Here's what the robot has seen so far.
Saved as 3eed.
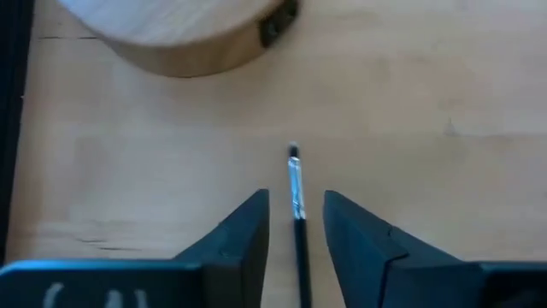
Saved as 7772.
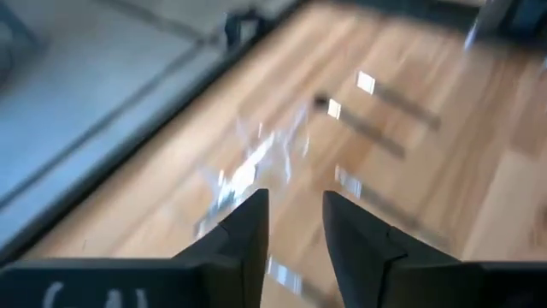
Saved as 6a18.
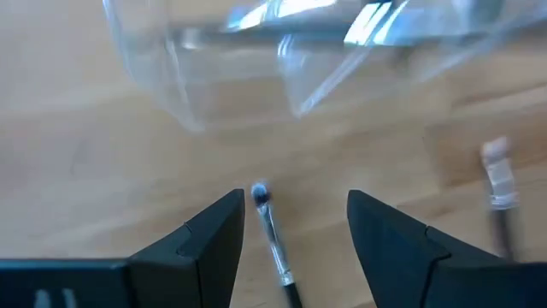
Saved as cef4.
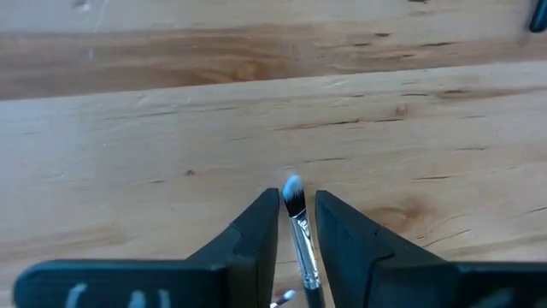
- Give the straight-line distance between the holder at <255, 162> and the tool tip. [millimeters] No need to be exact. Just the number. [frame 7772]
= 260
